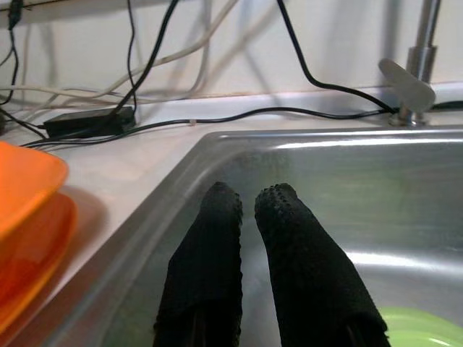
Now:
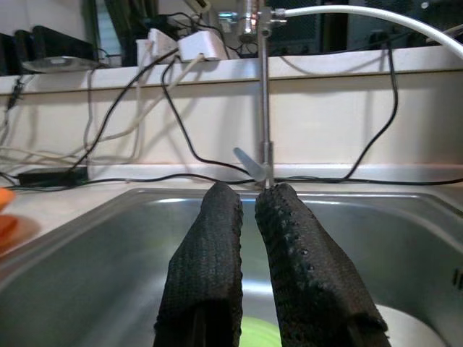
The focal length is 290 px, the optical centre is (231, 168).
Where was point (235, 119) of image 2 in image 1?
[355, 17]
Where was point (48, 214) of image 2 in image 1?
[107, 181]
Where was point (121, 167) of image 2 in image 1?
[178, 104]
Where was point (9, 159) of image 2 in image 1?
[27, 103]
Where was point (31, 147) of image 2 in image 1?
[53, 84]
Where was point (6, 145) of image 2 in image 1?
[19, 84]
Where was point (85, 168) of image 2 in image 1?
[132, 109]
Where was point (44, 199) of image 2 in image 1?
[90, 157]
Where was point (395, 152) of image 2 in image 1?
out of view
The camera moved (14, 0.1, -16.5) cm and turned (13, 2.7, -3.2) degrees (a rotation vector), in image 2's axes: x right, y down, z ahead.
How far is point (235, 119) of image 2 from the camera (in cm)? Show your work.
Same point in image 1: (355, 17)
Lens distortion: small
Corrected for the turn = (355, 17) rotated by (-13, -2.7, 3.2) degrees = (336, 101)
Shift in x = 336 - 235 = 101 px
Pixels from centre = 336 - 231 = 105 px
Depth = (focal length * move right - pixels from centre * move ahead) / shift = (290 * 14 - 105 * (-16.5)) / 101 = (4060 - (-1732.5)) / 101 = 5792.5 / 101 = 57.4 cm
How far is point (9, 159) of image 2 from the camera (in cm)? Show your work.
Same point in image 1: (27, 103)
Lens distortion: small
Corrected for the turn = (27, 103) rotated by (-13, -2.7, 3.2) degrees = (14, 157)
Shift in x = 14 - 9 = 5 px, too small to triangulate
Estimated depth ~ 68.7 cm
